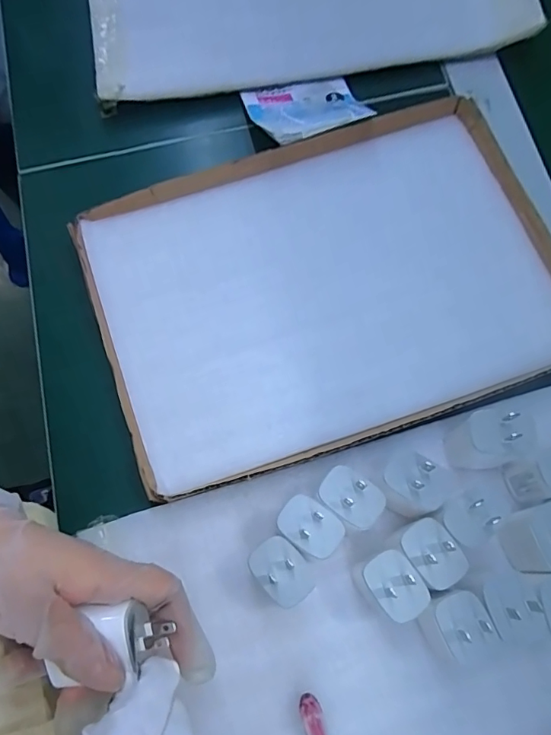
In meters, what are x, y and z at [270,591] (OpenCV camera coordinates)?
(-0.003, 0.134, 0.270)

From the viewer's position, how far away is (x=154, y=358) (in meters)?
0.377

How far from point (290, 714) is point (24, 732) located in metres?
0.157

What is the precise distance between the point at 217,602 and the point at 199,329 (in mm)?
207

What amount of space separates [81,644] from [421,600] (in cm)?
18.7

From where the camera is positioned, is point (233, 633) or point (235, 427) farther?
point (235, 427)

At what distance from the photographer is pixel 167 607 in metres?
0.236

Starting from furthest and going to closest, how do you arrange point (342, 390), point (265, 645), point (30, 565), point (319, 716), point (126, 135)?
1. point (126, 135)
2. point (342, 390)
3. point (265, 645)
4. point (319, 716)
5. point (30, 565)

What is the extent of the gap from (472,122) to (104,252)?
33.0cm

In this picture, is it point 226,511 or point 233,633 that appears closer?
point 233,633

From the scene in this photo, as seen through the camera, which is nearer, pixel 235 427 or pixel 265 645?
pixel 265 645

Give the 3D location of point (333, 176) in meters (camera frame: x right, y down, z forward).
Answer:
(0.048, -0.157, 0.445)

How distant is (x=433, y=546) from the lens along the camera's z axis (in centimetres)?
27.9

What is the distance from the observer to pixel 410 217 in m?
0.434

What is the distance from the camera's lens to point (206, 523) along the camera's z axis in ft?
1.081

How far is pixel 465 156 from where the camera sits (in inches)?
17.65

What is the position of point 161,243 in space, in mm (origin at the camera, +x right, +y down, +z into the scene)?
(-94, -96, 414)

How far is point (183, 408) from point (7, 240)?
1.102 meters

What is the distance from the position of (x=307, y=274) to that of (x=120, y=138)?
0.724 ft

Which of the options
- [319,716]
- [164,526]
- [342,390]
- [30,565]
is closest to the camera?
[30,565]

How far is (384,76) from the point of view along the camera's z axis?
0.500m

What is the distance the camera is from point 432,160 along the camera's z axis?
0.449 metres

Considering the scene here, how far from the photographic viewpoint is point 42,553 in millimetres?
217
